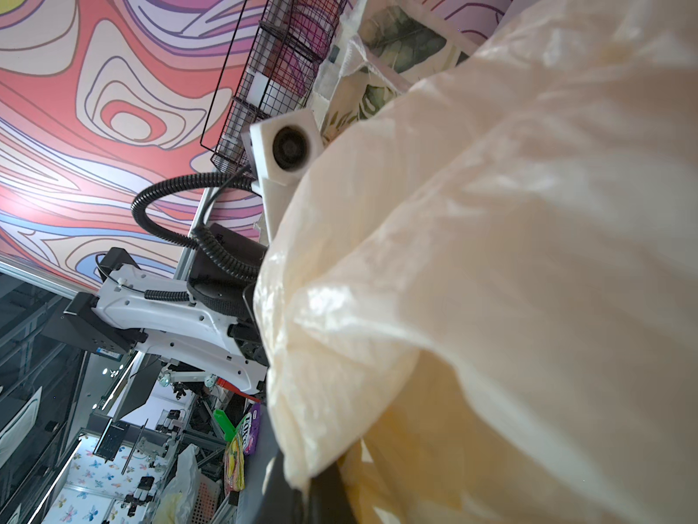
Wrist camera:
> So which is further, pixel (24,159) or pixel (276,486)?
Out of pixel (24,159) and pixel (276,486), the one further from the camera is pixel (24,159).
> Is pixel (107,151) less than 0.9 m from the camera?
yes
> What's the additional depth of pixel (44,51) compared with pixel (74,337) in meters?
Subtracting the depth of pixel (74,337) from that of pixel (44,51) gives 0.201 m.
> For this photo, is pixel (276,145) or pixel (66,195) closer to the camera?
Looking at pixel (276,145) and pixel (66,195), what sits nearer the lens is pixel (276,145).
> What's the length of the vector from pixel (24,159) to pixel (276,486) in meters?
The vector from pixel (24,159) to pixel (276,486) has a length of 0.903 m.
